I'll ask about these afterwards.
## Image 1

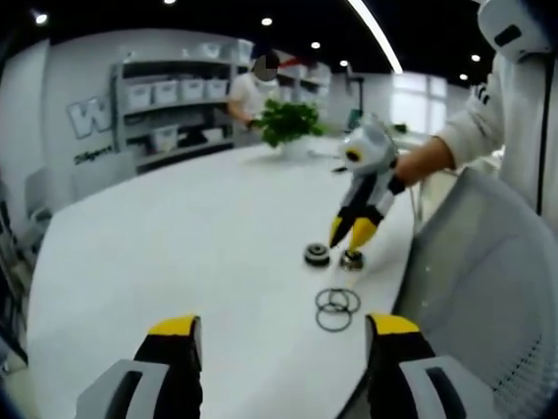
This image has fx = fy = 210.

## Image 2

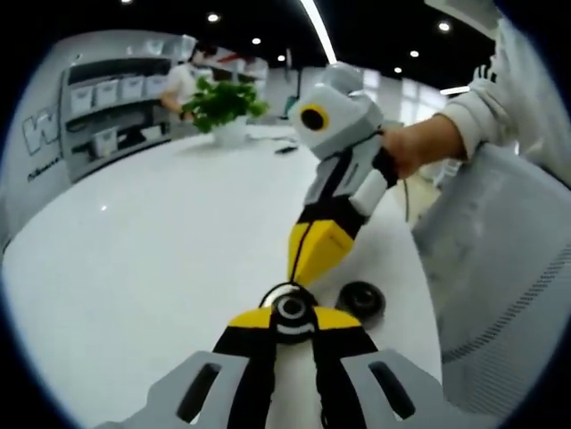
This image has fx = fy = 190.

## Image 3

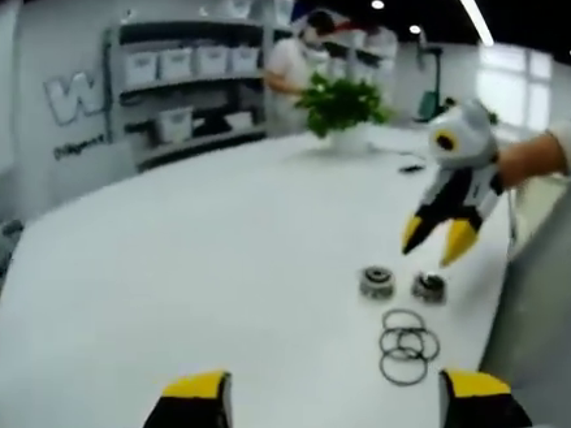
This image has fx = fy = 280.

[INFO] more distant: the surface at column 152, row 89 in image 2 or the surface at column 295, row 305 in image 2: The surface at column 152, row 89 in image 2
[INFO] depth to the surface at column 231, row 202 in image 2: 29.8 centimeters
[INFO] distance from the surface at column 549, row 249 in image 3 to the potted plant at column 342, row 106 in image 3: 77.1 centimeters
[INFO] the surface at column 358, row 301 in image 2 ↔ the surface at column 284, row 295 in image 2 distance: 5.8 centimeters
